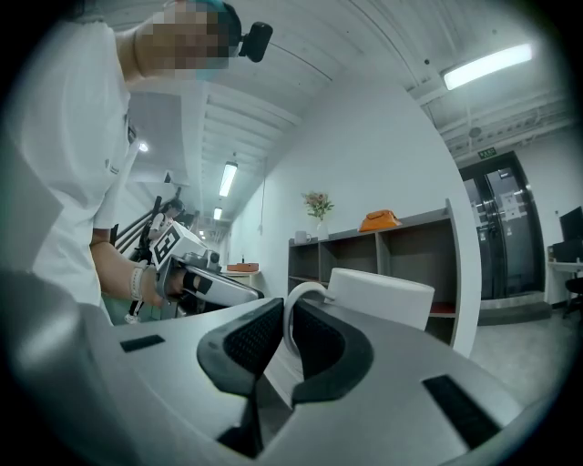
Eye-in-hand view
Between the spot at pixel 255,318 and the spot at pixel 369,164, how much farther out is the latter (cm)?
59 centimeters, approximately.
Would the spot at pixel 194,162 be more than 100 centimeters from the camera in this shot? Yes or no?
yes
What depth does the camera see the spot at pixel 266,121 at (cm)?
159 centimeters, roughly.
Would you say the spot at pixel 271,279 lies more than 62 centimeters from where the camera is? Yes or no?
yes
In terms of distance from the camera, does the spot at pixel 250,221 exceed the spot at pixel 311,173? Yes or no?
yes
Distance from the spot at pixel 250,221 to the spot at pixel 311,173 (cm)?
They're about 167 centimeters apart.
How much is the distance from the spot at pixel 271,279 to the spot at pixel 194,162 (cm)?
247 centimeters
